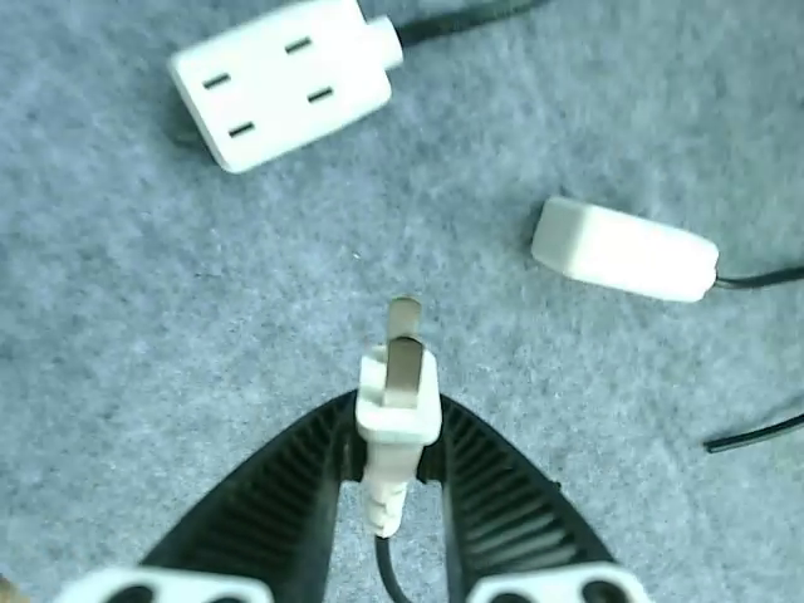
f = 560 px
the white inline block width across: 0.021 meters
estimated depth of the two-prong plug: 0.112 meters
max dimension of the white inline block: 0.054 meters
